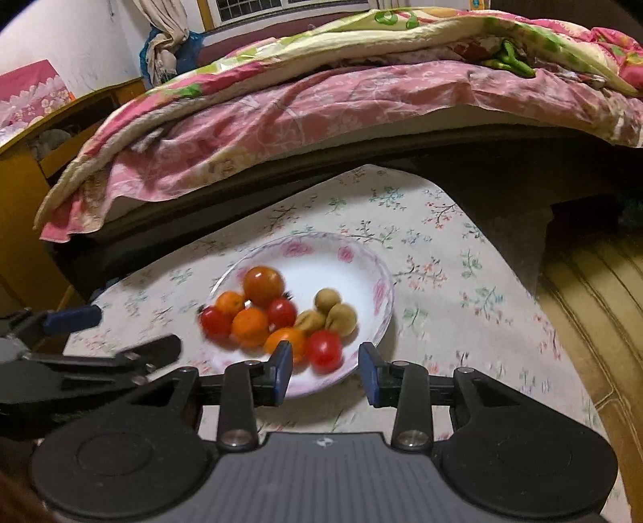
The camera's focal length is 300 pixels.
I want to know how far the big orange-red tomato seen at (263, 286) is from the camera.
28.0 centimetres.
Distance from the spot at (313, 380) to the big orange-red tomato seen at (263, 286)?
10.1 centimetres.
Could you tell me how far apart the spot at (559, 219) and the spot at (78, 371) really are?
101.2 centimetres.
